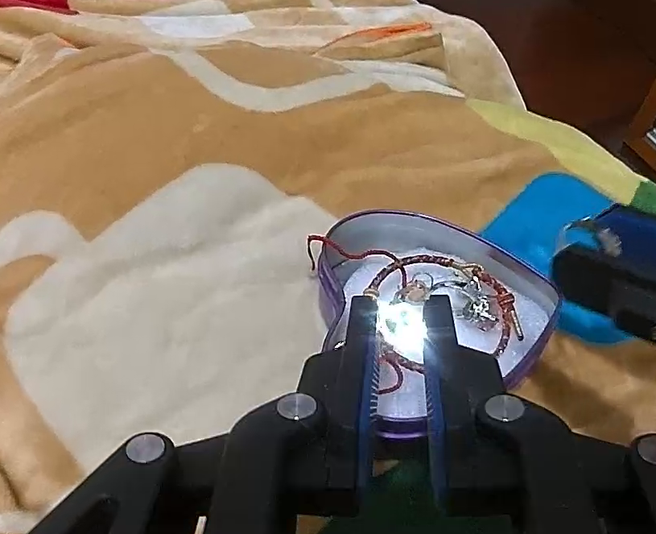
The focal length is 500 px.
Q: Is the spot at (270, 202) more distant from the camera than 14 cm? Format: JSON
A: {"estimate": true}
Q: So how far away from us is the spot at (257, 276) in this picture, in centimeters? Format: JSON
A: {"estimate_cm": 22.8}
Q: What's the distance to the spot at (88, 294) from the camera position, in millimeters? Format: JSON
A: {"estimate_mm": 214}
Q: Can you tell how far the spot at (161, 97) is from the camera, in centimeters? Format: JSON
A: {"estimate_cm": 26.2}
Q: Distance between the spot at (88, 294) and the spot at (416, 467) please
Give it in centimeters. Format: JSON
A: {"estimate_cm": 16.1}
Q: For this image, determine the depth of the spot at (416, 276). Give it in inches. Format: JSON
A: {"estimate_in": 8.1}
